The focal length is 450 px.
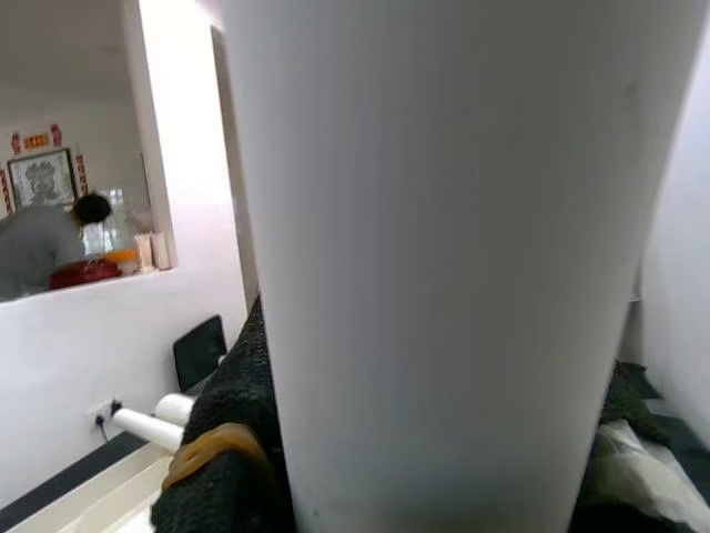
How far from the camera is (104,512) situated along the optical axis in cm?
46.5

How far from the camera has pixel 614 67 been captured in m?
0.046

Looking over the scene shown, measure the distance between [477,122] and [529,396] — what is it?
3.4 centimetres

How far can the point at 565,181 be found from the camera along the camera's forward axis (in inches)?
1.89

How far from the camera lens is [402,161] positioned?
0.159 ft

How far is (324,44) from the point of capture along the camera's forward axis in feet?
0.158

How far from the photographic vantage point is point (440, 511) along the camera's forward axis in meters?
0.061

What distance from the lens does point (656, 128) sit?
5.0 cm

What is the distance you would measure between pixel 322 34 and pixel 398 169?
0.017 metres

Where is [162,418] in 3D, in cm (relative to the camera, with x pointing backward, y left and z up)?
(-57.7, 25.0, -20.4)

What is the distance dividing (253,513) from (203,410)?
17 mm

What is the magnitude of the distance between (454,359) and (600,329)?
0.063ft

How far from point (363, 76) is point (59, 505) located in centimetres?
59.3

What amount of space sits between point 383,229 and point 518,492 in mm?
43

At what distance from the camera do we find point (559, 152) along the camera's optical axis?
0.155 feet

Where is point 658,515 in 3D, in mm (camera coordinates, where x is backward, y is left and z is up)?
(-66, -44, -37)

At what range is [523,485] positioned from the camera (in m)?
0.062

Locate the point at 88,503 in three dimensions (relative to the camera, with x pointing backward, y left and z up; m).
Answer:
(-0.486, 0.291, -0.264)
